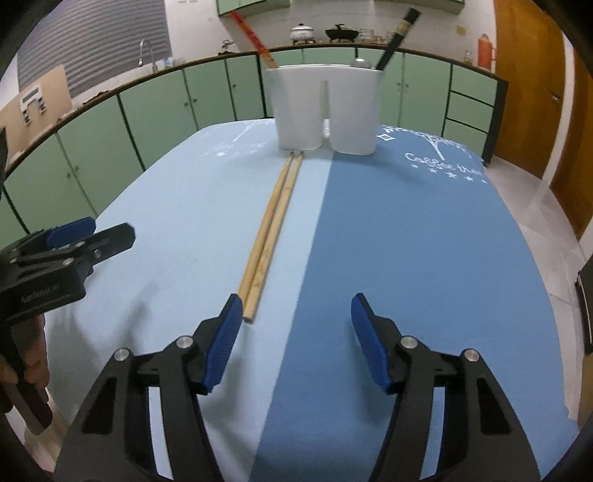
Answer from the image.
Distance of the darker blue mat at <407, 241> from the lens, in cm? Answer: Roughly 17.5 cm
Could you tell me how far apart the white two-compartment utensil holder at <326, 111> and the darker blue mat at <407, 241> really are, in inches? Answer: Roughly 7.9 in
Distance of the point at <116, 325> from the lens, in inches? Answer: Roughly 5.2 in
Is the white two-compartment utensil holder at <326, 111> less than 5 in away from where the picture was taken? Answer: Nope
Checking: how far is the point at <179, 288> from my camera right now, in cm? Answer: Roughly 15.7 cm
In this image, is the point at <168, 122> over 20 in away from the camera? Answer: Yep
